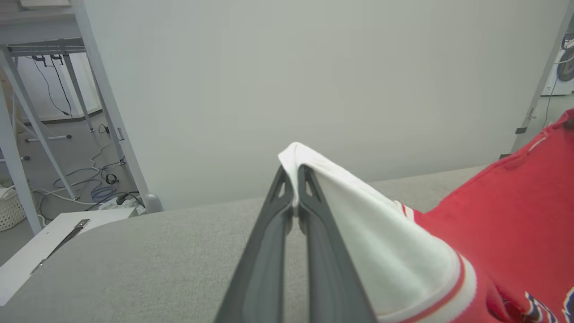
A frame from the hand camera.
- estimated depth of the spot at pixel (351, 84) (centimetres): 57.4
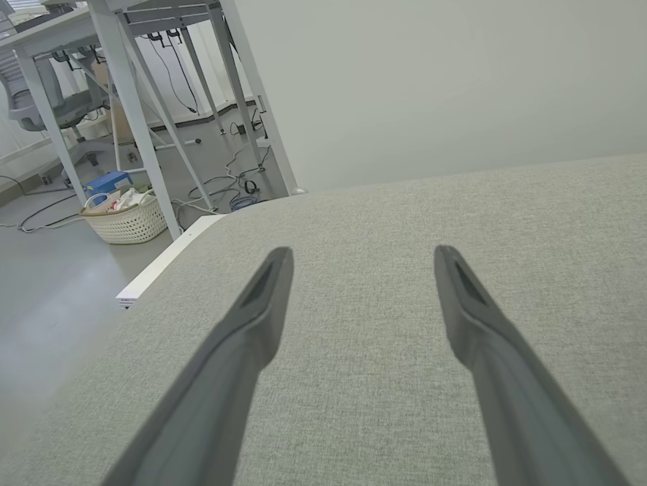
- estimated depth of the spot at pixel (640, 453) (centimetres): 15.7
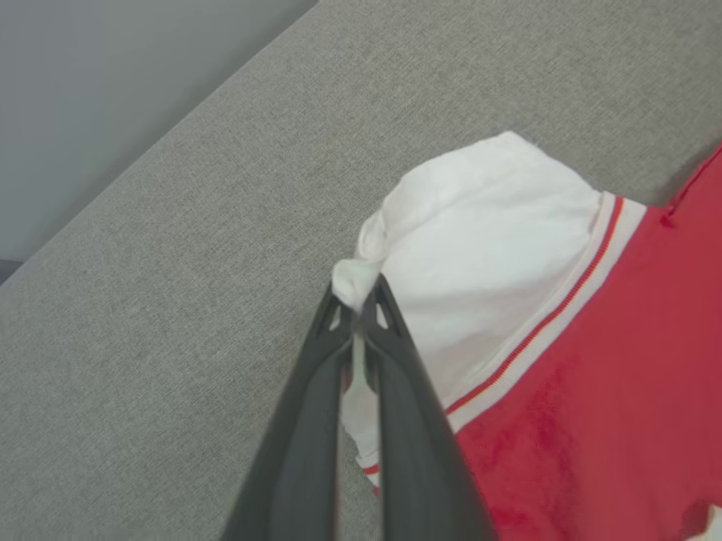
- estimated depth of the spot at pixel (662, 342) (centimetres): 16.2
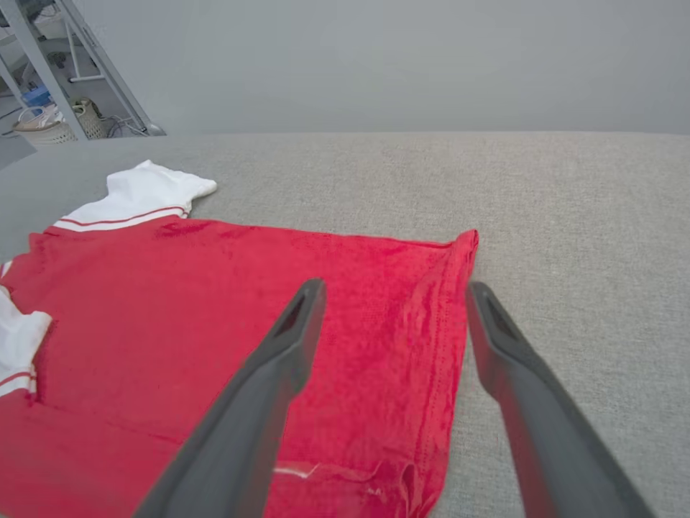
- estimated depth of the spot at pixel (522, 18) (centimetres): 43.7
